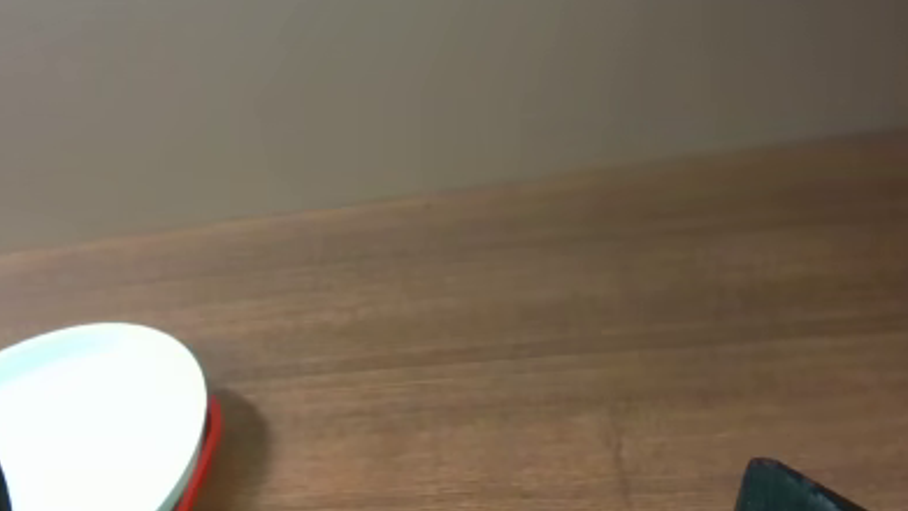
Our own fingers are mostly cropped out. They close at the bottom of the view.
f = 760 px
The plate located at [54, 428]: how far in front of the fingers, along the direction the hand points, in mm?
247 mm forward.
The gripper must shift which way to line up with the plate located at [54, 428], left or right?
Left, no doubt.
